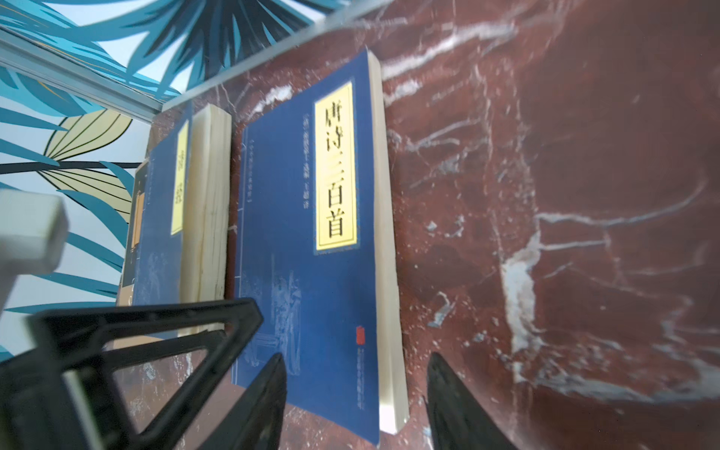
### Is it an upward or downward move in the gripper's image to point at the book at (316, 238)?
up

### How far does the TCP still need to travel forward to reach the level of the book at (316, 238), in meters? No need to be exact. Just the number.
0.07

